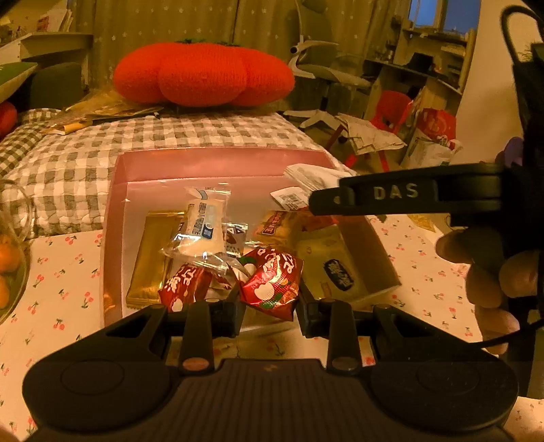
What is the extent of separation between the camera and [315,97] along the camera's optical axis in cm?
175.7

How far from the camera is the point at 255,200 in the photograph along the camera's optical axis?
0.949 feet

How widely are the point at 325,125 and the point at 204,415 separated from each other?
200.9 centimetres

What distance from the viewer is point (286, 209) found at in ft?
0.936

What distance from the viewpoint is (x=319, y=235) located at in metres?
0.254

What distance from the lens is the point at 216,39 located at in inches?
54.11

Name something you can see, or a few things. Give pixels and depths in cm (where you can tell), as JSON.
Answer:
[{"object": "red packet", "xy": [272, 282], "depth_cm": 13.9}, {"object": "pink box", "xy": [218, 167], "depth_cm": 28.8}, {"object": "big red cushion", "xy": [204, 75], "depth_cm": 31.4}, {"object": "clear white packet", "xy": [204, 228]}, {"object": "gold bar", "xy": [153, 262], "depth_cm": 20.1}, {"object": "checked mattress", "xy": [170, 143]}]

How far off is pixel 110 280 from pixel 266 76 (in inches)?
15.06

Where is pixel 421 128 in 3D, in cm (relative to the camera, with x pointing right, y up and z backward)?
(98.5, 66.6, -133.3)

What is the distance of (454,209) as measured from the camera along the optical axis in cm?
7.8

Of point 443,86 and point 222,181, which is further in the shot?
point 443,86

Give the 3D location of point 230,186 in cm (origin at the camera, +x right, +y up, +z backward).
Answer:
(-4.7, 5.3, -29.3)

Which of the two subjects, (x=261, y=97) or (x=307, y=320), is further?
(x=261, y=97)

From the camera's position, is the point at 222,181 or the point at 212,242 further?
the point at 222,181

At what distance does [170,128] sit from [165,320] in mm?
328

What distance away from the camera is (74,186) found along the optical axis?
0.756ft

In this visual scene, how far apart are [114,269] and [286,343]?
0.517ft

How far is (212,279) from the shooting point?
0.191 m
